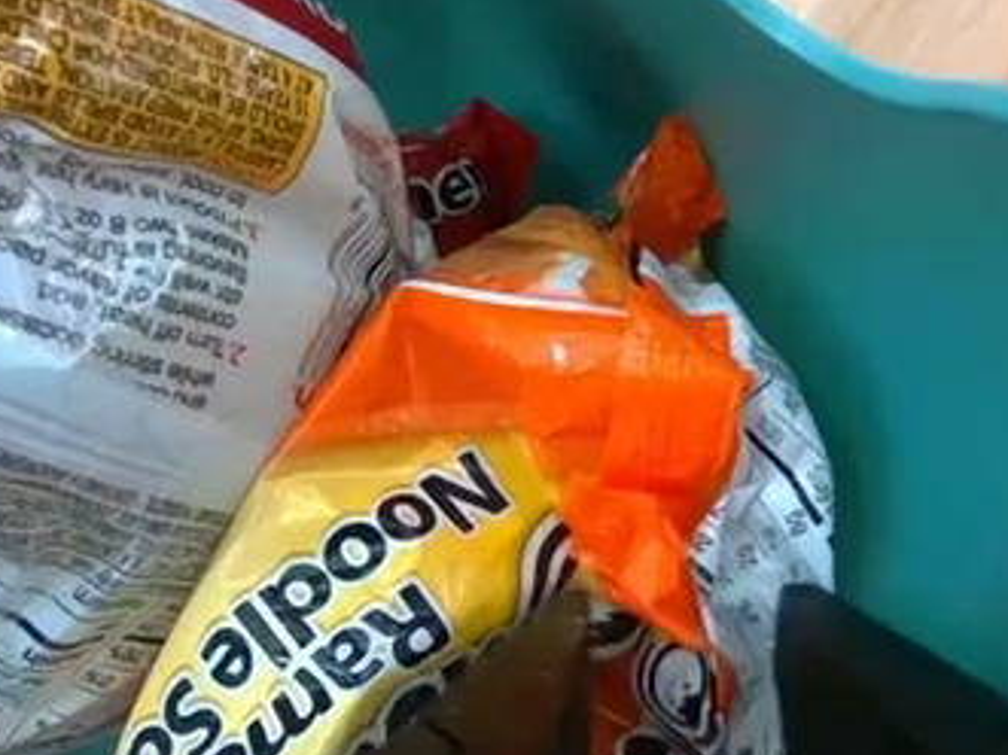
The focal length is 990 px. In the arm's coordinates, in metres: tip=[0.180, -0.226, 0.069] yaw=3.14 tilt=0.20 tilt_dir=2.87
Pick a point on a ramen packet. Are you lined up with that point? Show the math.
Ramen packet: pixel (16, 242)
Spot straight below the gripper: (687, 625)
Error right in the picture ≈ -0.059 m
Error up in the picture ≈ 0.045 m
Picture right, in the arm's axes = (cos(yaw), sin(yaw)) = (cos(3.14), sin(3.14)) = (-1.000, 0.002)
Picture up, in the arm's axes = (-sin(yaw), cos(yaw)) = (-0.002, -1.000)
Move = error right · picture right + error up · picture up = -0.059 · (-1.000, 0.002) + 0.045 · (-0.002, -1.000) = (0.059, -0.045) m
New position = tip + move = (0.180, -0.226) + (0.059, -0.045) = (0.239, -0.271) m
Length of the move = √(0.059² + (-0.045)²) = 0.074 m
Lined up (within 0.02 m)? 0.074 ≥ 0.02, so no
